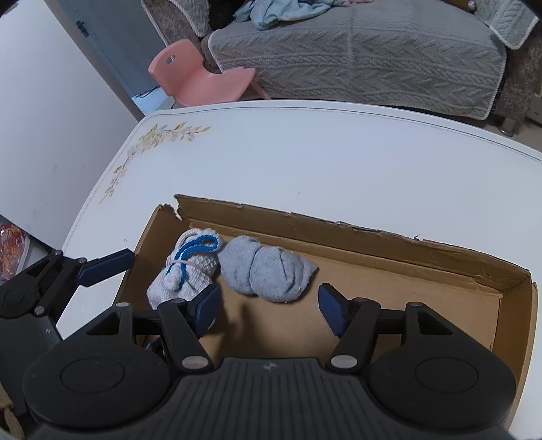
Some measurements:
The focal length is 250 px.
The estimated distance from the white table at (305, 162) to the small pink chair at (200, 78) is 905 mm.
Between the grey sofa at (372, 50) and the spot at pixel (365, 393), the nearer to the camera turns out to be the spot at pixel (365, 393).
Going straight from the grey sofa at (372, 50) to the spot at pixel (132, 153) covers 797 mm.
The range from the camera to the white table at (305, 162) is 256 mm.
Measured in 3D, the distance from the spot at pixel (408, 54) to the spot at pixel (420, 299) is 833 mm.
